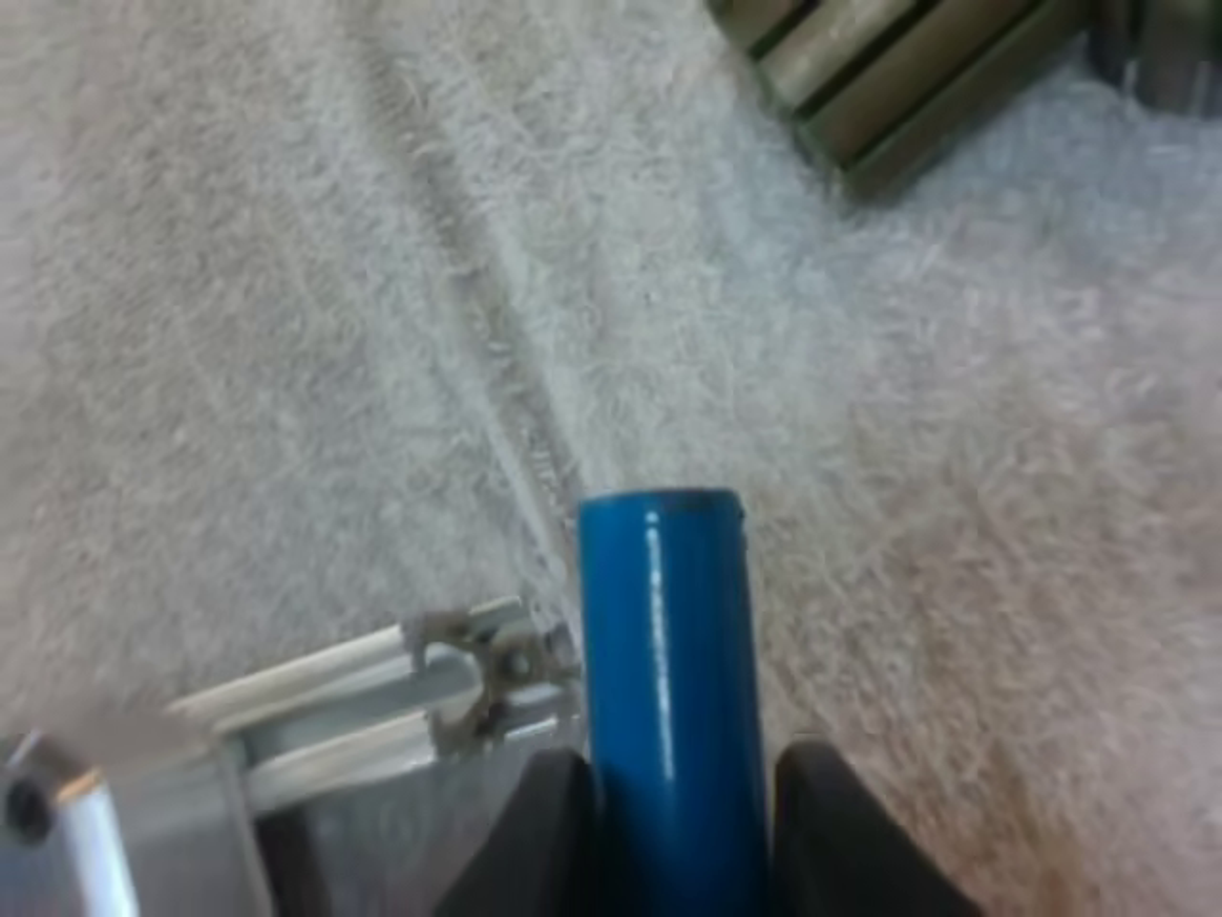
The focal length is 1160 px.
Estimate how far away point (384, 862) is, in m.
0.23
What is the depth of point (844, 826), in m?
0.08
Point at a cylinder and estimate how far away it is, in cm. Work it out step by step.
Position in the image: (676, 755)
Edges: (590, 709), (756, 700)
Span in pixels = √((756 - 590)² + (709 - 700)²) = 166 px
Actual span ≈ 1.5 cm
Distance = focal length × actual span / span in pixels = 1160 × 1.5 / 166 = 10.5 cm
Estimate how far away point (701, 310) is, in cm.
20.2
